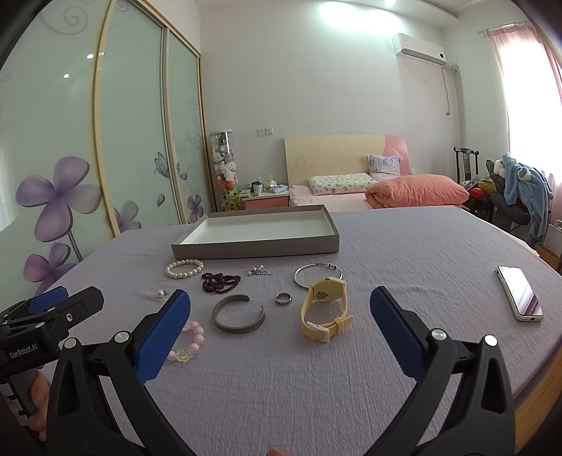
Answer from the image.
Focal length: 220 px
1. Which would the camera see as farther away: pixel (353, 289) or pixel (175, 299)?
Pixel (353, 289) is further.
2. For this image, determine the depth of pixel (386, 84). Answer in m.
Somewhere near 1.98 metres.
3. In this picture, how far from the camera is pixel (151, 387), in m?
I'd estimate 0.15 metres.
